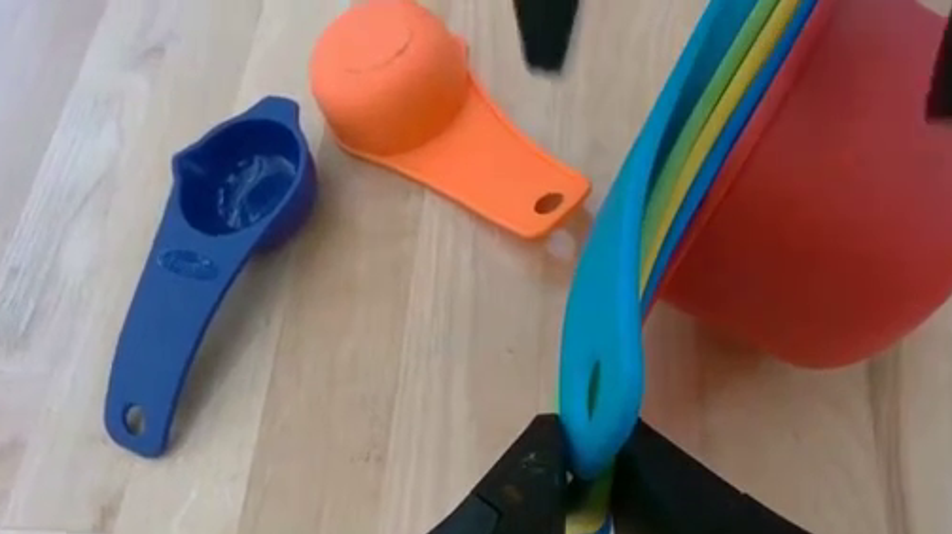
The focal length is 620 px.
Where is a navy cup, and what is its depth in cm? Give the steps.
Location: (218, 216)
Edge pixels: (104, 417), (290, 100)
Span in pixels = sqrt((290 - 104)^2 + (417 - 100)^2) = 368 px
Real span: about 12.8 cm
Depth = focal length * real span / span in pixels = 620 * 12.8 / 368 = 21.6 cm
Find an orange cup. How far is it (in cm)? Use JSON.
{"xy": [411, 86], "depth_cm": 21.5}
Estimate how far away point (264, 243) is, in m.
0.210
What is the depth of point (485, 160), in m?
0.219
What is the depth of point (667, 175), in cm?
10.3
